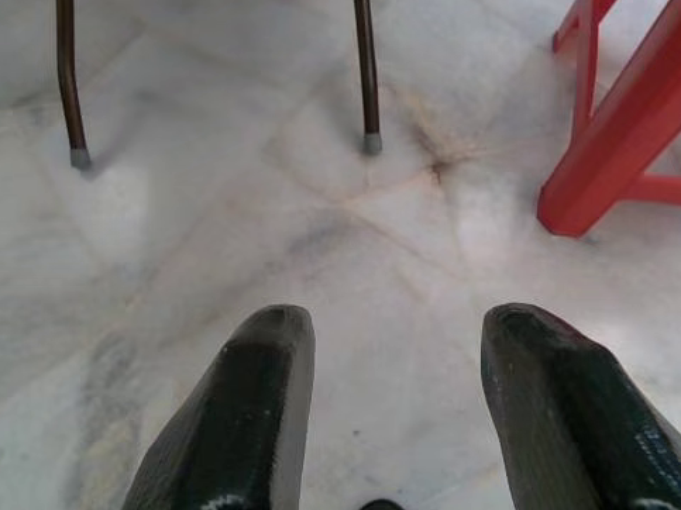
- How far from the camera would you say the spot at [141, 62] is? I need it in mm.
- Around 899 millimetres.
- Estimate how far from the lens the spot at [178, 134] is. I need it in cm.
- Around 85.1 centimetres.
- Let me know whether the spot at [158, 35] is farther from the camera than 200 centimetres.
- No.
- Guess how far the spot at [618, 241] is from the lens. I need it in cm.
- Around 74.9 centimetres.
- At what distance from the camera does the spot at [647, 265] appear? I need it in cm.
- Around 73.5 centimetres.
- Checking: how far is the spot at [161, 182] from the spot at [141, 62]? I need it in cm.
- Around 21.4 centimetres.
